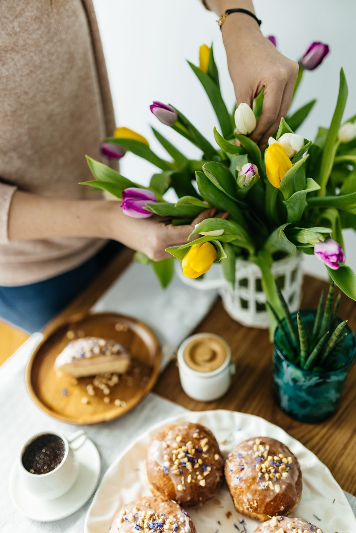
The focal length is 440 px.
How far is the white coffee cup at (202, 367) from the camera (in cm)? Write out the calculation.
Endpoints: (205, 333), (205, 401)
Physical size ≈ 12.1 cm
Size in pixels = 401 - 333 = 68 px
Distance from the camera = focal length * physical size / size in pixels = 440 * 12.1 / 68 = 78.3 cm
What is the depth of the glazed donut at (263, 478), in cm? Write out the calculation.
Endpoints: (263, 437), (263, 520)
Physical size ≈ 11.8 cm
Size in pixels = 520 - 437 = 83 px
Distance from the camera = focal length * physical size / size in pixels = 440 * 11.8 / 83 = 62.6 cm
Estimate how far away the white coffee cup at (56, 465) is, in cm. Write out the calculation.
Endpoints: (48, 432), (48, 499)
Physical size ≈ 10.1 cm
Size in pixels = 499 - 432 = 67 px
Distance from the camera = focal length * physical size / size in pixels = 440 * 10.1 / 67 = 66.3 cm
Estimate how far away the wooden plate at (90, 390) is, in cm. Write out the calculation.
Endpoints: (26, 368), (160, 368)
Physical size ≈ 26.5 cm
Size in pixels = 160 - 26 = 134 px
Distance from the camera = focal length * physical size / size in pixels = 440 * 26.5 / 134 = 87.0 cm
